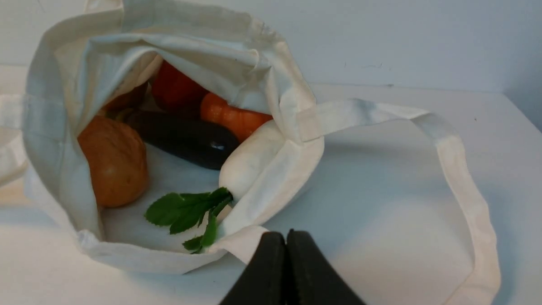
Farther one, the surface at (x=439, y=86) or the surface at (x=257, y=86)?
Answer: surface at (x=439, y=86)
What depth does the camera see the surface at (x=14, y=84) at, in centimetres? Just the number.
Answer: 46
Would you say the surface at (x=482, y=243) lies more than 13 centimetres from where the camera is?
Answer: Yes.
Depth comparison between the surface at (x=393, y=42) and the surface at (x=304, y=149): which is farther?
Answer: surface at (x=393, y=42)
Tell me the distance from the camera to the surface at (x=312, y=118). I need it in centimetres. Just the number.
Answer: 28
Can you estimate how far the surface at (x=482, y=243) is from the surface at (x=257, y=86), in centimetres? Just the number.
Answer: 20
